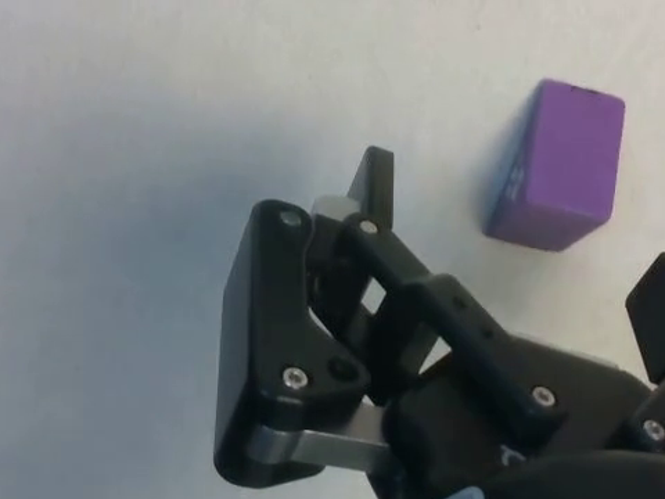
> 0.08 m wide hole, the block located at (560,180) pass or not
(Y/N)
Y
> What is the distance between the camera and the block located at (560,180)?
27 cm
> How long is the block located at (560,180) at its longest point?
6 cm
